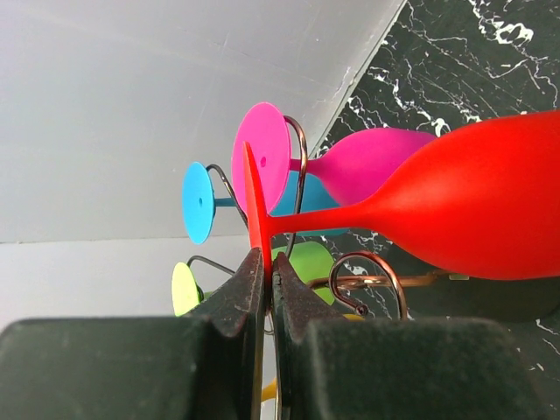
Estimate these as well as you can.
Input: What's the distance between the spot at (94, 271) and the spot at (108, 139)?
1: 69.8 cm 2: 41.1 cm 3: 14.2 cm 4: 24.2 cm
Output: 4
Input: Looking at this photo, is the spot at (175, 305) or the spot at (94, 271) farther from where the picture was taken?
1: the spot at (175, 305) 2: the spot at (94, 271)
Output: 2
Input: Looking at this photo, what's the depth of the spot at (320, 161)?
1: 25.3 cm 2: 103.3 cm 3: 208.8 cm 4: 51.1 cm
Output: 1
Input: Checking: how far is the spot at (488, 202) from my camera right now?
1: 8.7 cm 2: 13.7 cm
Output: 2
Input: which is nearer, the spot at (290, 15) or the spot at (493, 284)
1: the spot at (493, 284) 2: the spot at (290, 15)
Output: 1
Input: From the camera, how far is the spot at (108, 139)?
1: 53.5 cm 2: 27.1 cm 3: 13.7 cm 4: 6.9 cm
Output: 1
